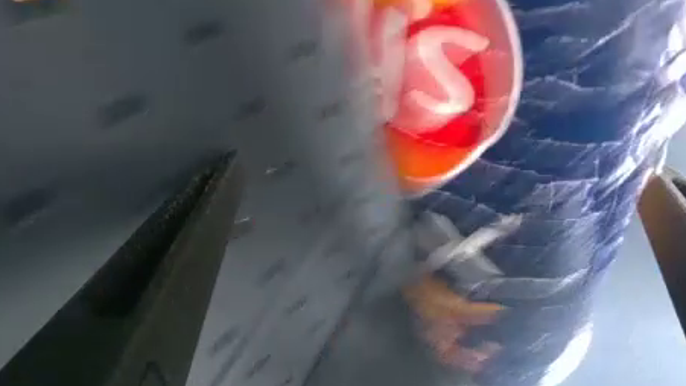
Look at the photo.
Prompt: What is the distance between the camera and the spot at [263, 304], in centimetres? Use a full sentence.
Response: The spot at [263, 304] sits 15.7 cm from the camera.

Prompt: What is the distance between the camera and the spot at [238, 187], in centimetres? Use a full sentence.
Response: The spot at [238, 187] sits 12.5 cm from the camera.

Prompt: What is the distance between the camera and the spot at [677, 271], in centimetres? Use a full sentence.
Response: The spot at [677, 271] sits 9.8 cm from the camera.

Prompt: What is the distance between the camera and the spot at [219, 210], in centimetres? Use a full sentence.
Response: The spot at [219, 210] sits 11.3 cm from the camera.

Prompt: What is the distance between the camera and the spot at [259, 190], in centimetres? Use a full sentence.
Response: The spot at [259, 190] sits 13.7 cm from the camera.

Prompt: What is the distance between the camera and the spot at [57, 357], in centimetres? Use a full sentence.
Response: The spot at [57, 357] sits 7.5 cm from the camera.

